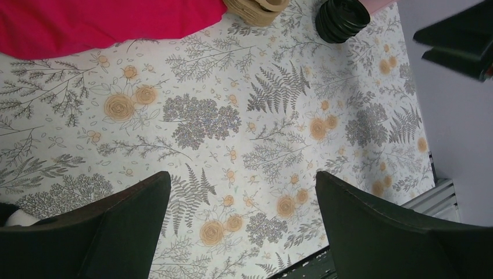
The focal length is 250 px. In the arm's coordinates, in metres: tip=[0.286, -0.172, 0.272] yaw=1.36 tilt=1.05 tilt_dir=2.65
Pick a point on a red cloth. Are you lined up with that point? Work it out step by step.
Red cloth: pixel (50, 28)
Where the gripper would land if lowered straight down: (169, 171)
Gap right in the picture ≈ -0.154 m
Gap up in the picture ≈ 0.170 m
Picture right, in the arm's axes = (cos(yaw), sin(yaw)) = (cos(1.36), sin(1.36)) = (0.209, 0.978)
Picture up, in the arm's axes = (-sin(yaw), cos(yaw)) = (-0.978, 0.209)
Move = gap right * picture right + gap up * picture up = -0.154 * (0.209, 0.978) + 0.170 * (-0.978, 0.209) = (-0.198, -0.115) m
New position = tip + move = (0.286, -0.172) + (-0.198, -0.115) = (0.088, -0.287) m
Length of the move = sqrt((-0.198)^2 + (-0.115)^2) = 0.229 m
Lined up (within 0.02 m)? 0.229 >= 0.02, so no
